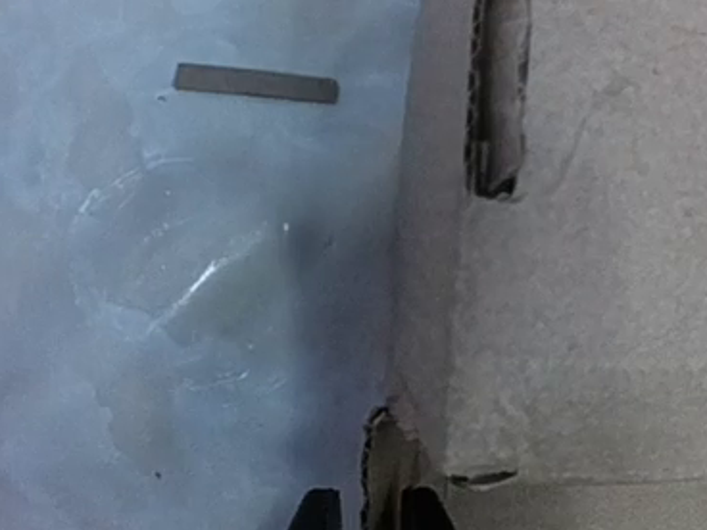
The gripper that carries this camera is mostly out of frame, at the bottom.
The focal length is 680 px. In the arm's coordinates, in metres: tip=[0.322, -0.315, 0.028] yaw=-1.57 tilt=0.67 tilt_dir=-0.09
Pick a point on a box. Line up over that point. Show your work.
Box: pixel (681, 360)
Where the gripper would land: (361, 487)
Error right in the image ≈ 0.032 m
Error up in the image ≈ 0.024 m
Image right, in the arm's axes = (cos(yaw), sin(yaw)) = (cos(-1.57), sin(-1.57)) = (0.001, -1.000)
Image up, in the arm's axes = (-sin(yaw), cos(yaw)) = (1.000, 0.001)
Move = error right × image right + error up × image up = 0.032 × (0.001, -1.000) + 0.024 × (1.000, 0.001) = (0.024, -0.032) m
Target = tip + move = (0.322, -0.315) + (0.024, -0.032) = (0.346, -0.347) m
Length of the move = √(0.024² + (-0.032)²) = 0.040 m
Lined up to begin with (within 0.02 m)? 0.040 ≥ 0.02, so no
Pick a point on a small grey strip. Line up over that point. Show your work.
Small grey strip: pixel (202, 79)
Where the gripper would land: (361, 487)
Error right in the image ≈ -0.029 m
Error up in the image ≈ 0.074 m
Image right, in the arm's axes = (cos(yaw), sin(yaw)) = (cos(-1.57), sin(-1.57)) = (0.001, -1.000)
Image up, in the arm's axes = (-sin(yaw), cos(yaw)) = (1.000, 0.001)
Move = error right × image right + error up × image up = -0.029 × (0.001, -1.000) + 0.074 × (1.000, 0.001) = (0.074, 0.029) m
Target = tip + move = (0.322, -0.315) + (0.074, 0.029) = (0.396, -0.286) m
Length of the move = √(0.074² + 0.029²) = 0.079 m
Lined up to begin with (within 0.02 m)? 0.079 ≥ 0.02, so no
